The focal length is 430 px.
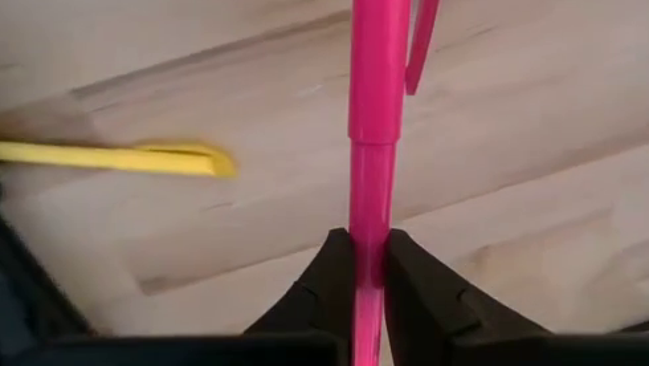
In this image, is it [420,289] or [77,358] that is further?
[420,289]

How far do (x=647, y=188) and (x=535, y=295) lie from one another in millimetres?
119

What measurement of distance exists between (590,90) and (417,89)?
11.7 centimetres

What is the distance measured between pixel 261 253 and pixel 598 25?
0.822ft

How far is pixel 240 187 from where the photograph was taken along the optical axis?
10.30 inches

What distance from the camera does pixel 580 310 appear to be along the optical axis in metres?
0.379

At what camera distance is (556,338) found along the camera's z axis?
0.037 metres

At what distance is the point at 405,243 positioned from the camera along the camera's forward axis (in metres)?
0.097

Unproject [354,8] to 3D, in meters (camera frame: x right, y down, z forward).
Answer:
(0.006, -0.034, 0.084)

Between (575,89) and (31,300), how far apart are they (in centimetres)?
35.4

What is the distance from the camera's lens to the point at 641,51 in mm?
260

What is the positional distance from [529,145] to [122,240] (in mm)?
268

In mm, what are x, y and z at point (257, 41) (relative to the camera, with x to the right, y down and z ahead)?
(-34, -73, 221)

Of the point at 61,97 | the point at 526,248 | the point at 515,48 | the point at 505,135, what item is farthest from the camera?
the point at 526,248

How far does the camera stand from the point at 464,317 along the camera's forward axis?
6.3 cm

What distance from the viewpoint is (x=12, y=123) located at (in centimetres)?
22.0

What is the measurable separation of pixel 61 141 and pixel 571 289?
393mm

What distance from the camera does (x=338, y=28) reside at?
0.224 meters

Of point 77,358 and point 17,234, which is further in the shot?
point 17,234

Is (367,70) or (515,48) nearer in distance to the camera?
(367,70)

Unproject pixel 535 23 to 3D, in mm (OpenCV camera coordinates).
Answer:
(121, -91, 240)

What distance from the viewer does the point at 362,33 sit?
0.084 metres

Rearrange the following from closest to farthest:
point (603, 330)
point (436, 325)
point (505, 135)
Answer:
point (436, 325) < point (505, 135) < point (603, 330)
